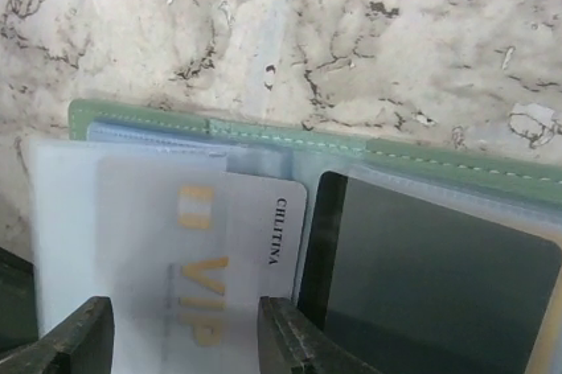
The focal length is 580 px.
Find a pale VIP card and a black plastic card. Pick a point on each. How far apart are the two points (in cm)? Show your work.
Pale VIP card: at (199, 227), depth ≈ 15.6 cm
Black plastic card: at (429, 280), depth ≈ 12.2 cm
Offset in the image plane ≈ 5.1 cm
Depth offset = 15.6 - 12.2 = 3.4 cm
Distance = √(offset in the image plane² + depth offset²) = √(5.1² + 3.4²) = 6.1 cm
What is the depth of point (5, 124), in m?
0.224
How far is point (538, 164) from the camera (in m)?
0.109
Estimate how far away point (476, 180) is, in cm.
11.7
